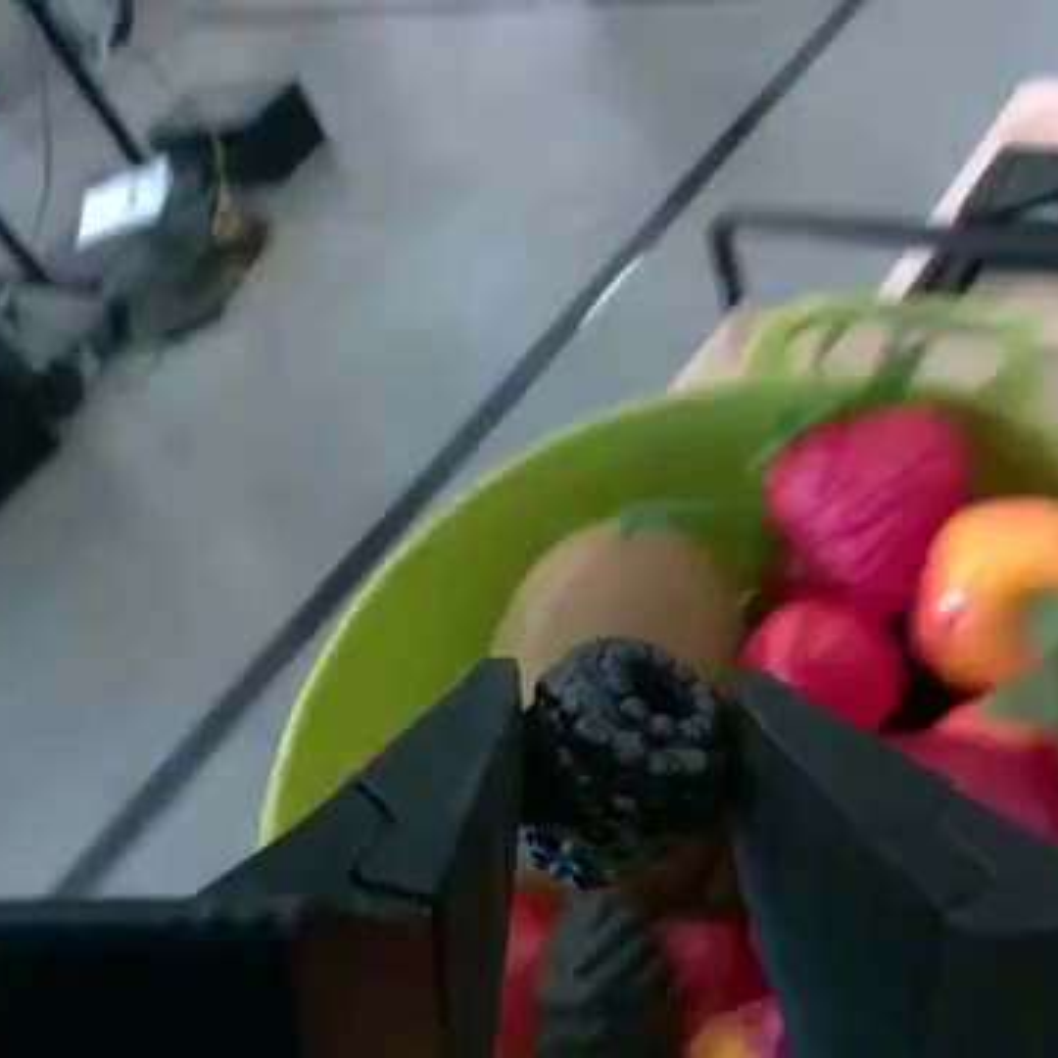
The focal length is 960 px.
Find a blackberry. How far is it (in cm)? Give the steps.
Position in the image: (627, 721)
Endpoints: (628, 639), (628, 865)
Span in pixels = 865 - 639 = 226 px
Actual span ≈ 2.2 cm
Depth = focal length · actual span / span in pixels = 960 · 2.2 / 226 = 9.3 cm
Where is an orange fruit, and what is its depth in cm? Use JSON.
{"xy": [1018, 545], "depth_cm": 14.4}
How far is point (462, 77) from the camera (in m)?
3.15
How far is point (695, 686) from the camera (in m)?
0.10
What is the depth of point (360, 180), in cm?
291.1
